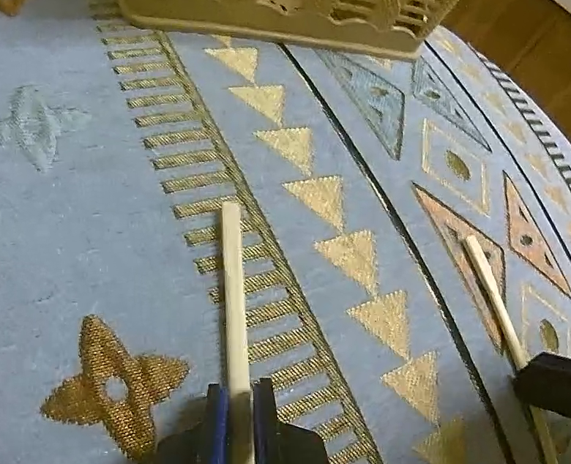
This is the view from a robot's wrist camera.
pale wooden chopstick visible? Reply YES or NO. YES
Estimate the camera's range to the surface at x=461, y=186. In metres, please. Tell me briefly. The estimated depth of the surface at x=461, y=186 from the camera is 0.219 m.
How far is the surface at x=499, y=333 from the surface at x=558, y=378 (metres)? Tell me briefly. Measured in 3D, the distance from the surface at x=499, y=333 to the surface at x=558, y=378 is 0.036 m.
